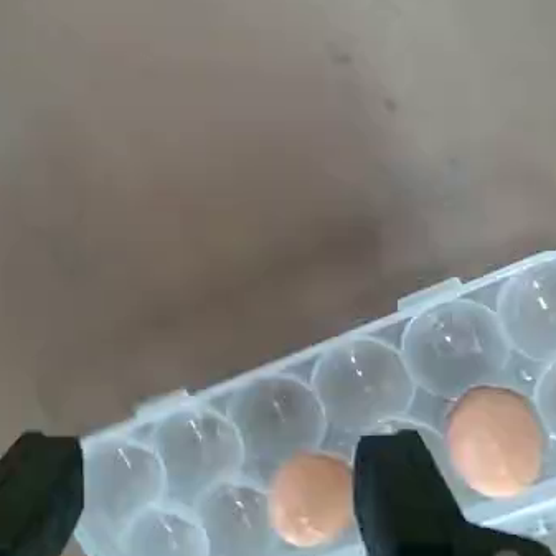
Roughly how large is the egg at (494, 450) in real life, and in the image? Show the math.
Physical size ≈ 4.8 cm
Edge pixels: (494, 388), (494, 495)
Size in pixels = 495 − 388 = 107 px
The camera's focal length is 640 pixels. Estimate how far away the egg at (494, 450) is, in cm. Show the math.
Distance = focal length × physical size ÷ size in pixels = 640 × 4.8 ÷ 107 = 28.7 cm
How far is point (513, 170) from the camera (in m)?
0.305
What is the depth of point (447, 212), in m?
0.314
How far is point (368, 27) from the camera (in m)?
0.299
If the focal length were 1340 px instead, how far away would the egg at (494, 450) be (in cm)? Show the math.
Distance = focal length × physical size ÷ size in pixels = 1340 × 4.8 ÷ 107 = 60.1 cm
